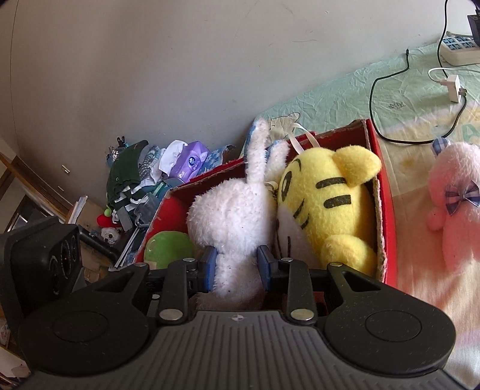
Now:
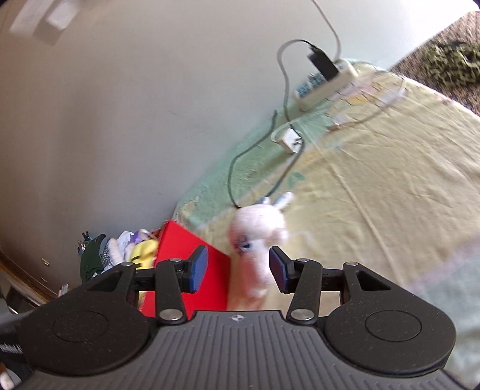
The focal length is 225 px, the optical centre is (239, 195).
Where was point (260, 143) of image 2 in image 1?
[397, 76]
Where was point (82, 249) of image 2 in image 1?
[114, 157]
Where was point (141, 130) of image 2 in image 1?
[236, 18]
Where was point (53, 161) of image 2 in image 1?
[100, 47]
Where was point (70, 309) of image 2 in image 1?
on the gripper
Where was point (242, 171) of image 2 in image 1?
[376, 98]
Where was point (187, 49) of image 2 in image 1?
out of view
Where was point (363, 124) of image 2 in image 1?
out of view
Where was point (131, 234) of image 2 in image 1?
[184, 144]
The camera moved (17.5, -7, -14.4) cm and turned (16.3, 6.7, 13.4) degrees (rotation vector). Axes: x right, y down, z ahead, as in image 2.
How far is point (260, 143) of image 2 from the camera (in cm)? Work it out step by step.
In image 1: (397, 76)
Lens distortion: too large to triangulate
Depth ≈ 58.2 cm
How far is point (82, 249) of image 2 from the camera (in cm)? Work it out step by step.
In image 1: (114, 157)
Lens distortion: too large to triangulate
Depth ≈ 99.9 cm
